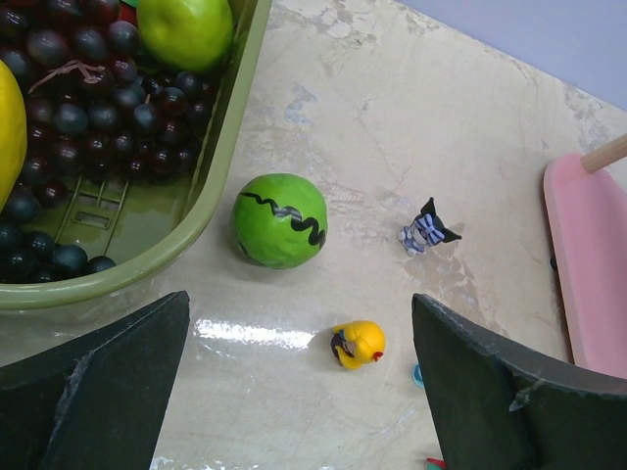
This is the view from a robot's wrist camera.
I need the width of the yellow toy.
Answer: Around 3.7 centimeters across.
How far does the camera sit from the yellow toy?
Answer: The camera is 30.5 centimeters from the yellow toy.
